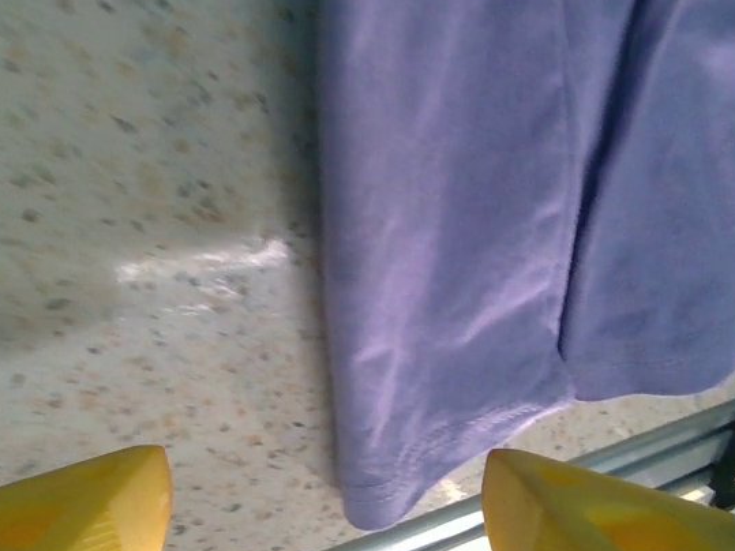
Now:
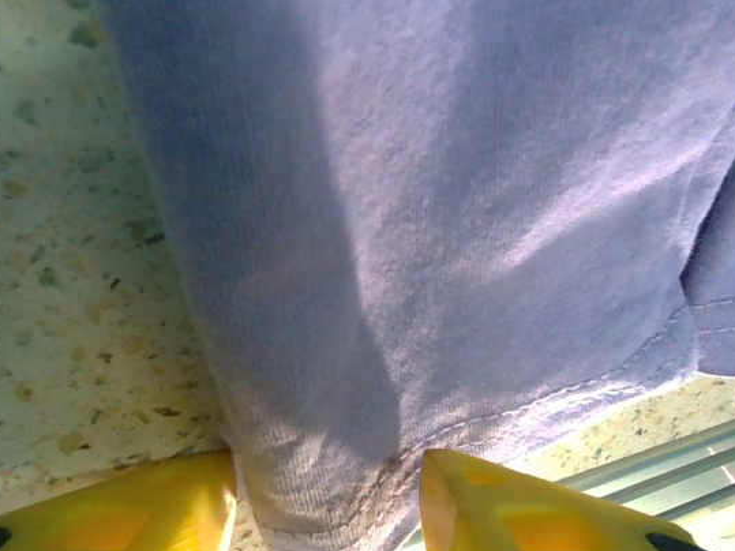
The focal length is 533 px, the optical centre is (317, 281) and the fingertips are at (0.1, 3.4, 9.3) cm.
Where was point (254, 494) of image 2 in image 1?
[344, 465]
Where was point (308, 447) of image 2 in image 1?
[374, 433]
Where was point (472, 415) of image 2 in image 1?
[450, 424]
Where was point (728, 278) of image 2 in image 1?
[580, 345]
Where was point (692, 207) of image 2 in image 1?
[550, 310]
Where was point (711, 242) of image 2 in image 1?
[568, 326]
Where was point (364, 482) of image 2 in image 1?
[398, 458]
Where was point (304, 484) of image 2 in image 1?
[373, 454]
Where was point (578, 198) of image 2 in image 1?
[492, 310]
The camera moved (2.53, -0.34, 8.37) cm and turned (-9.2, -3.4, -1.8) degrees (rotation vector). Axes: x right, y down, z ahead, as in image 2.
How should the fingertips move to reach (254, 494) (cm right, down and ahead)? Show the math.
Same point in image 1: (344, 465)
Lens distortion: small
With the camera's turn undone = (344, 465) rotated by (9.2, 3.4, 1.8) degrees = (370, 375)
Disparity in y = 375 - 494 = -119 px
Pixels from centre = 375 - 281 = 94 px
Depth = (focal length * move down - pixels from centre * move ahead) / disparity = (533 * (-0.34) - 94 * 8.37) / (-119) = (-181.22 - 786.78) / (-119) = -968 / (-119) = 8.1 cm
Right of the camera = (x - centre x) * depth / focal length = (254 - 317) * 8.1 / 533 = -1.0 cm
Down from the camera = (y - centre y) * depth / focal length = (494 - 281) * 8.1 / 533 = 3.2 cm
From the fingertips = (right, down, depth) - fingertips = (-1.0, 3.2, 8.1) - (0.1, 3.4, 9.3) = (-1.1, -0.2, -1.2) cm
Between the fingers? yes
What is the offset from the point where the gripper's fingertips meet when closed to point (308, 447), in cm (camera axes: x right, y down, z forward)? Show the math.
Same point in image 1: (374, 433)
Lens distortion: small
With the camera's turn undone = (374, 433) rotated by (9.2, 3.4, 1.8) degrees = (401, 347)
Disparity in y = 347 - 447 = -100 px
Pixels from centre = 347 - 281 = 66 px
Depth = (focal length * move down - pixels from centre * move ahead) / disparity = (533 * (-0.34) - 66 * 8.37) / (-100) = (-181.22 - 552.42) / (-100) = -733.64 / (-100) = 7.3 cm
Right of the camera = (x - centre x) * depth / focal length = (308 - 317) * 7.3 / 533 = -0.1 cm
Down from the camera = (y - centre y) * depth / focal length = (447 - 281) * 7.3 / 533 = 2.3 cm
From the fingertips = (right, down, depth) - fingertips = (-0.1, 2.3, 7.3) - (0.1, 3.4, 9.3) = (-0.2, -1.1, -2.0) cm
Between the fingers? no
